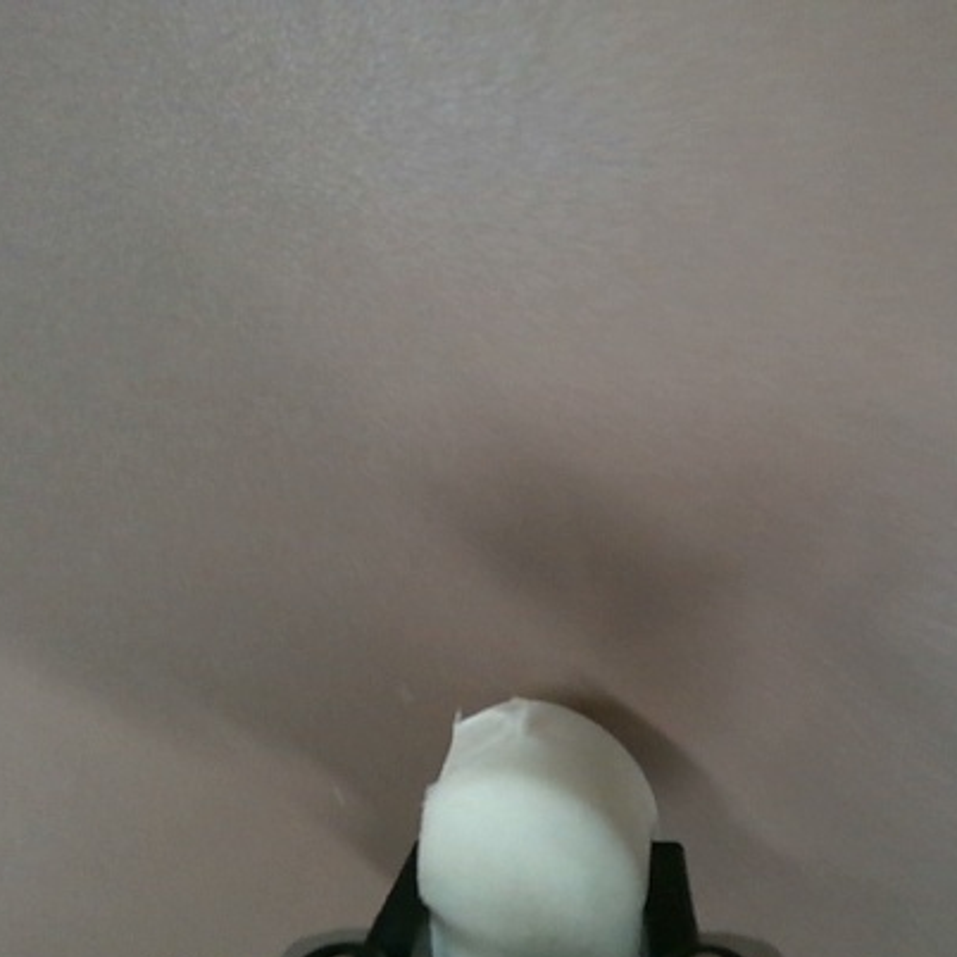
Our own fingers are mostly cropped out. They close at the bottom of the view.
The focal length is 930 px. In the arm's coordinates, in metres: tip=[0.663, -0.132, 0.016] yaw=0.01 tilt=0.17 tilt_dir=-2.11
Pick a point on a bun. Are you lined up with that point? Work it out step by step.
Bun: pixel (536, 884)
Where the gripper would land: (544, 930)
Offset right in the image ≈ 0.003 m
Offset up in the image ≈ 0.025 m
Image right, in the arm's axes = (cos(yaw), sin(yaw)) = (cos(0.01), sin(0.01)) = (1.000, 0.010)
Image up, in the arm's axes = (-sin(yaw), cos(yaw)) = (-0.010, 1.000)
Move = offset right · image right + offset up · image up = 0.003 · (1.000, 0.010) + 0.025 · (-0.010, 1.000) = (0.003, 0.025) m
Target = tip + move = (0.663, -0.132) + (0.003, 0.025) = (0.666, -0.107) m
Distance to move = √(0.003² + 0.025²) = 0.025 m
Lined up (within 0.02 m)? 0.025 ≥ 0.02, so no
